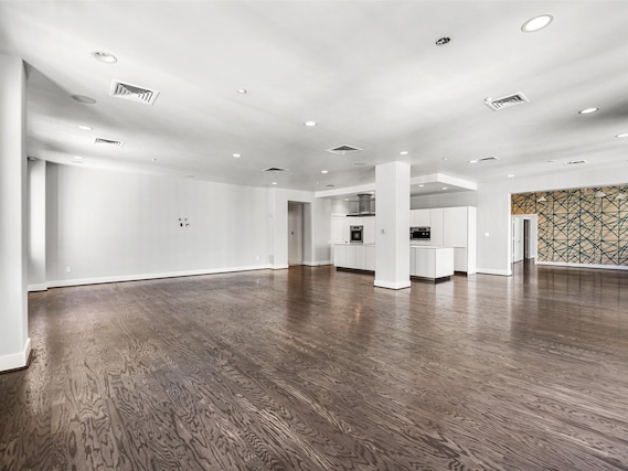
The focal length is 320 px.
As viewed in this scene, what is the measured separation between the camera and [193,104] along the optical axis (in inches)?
145

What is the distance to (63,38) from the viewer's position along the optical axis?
7.99ft

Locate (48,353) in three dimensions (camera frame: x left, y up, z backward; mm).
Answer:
(2672, -1186, -3167)

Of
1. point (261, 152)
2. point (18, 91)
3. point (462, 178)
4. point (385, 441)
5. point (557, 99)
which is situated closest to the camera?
point (385, 441)

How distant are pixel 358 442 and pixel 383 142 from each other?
4.44 metres

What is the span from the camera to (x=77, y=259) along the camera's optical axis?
23.5ft

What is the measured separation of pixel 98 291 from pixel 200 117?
461cm

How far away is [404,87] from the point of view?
325cm

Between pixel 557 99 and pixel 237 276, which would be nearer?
pixel 557 99

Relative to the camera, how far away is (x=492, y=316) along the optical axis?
15.1ft

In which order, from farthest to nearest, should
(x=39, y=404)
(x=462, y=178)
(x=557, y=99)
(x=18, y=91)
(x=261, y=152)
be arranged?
(x=462, y=178)
(x=261, y=152)
(x=557, y=99)
(x=18, y=91)
(x=39, y=404)

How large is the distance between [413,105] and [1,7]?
363cm

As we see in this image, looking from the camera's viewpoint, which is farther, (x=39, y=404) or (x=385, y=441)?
(x=39, y=404)

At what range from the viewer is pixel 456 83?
3.15 m

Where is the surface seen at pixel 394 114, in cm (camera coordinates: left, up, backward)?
(-101, 152, -397)

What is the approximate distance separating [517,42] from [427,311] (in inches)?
140

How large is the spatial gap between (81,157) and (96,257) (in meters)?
2.38

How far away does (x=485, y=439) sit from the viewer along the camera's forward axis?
1814mm

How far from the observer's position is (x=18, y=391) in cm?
240

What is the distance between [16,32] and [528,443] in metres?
4.45

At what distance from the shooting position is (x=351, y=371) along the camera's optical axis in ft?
8.96

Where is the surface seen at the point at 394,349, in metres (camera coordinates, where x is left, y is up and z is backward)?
(-0.83, -1.17, -3.26)

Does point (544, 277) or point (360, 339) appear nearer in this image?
point (360, 339)
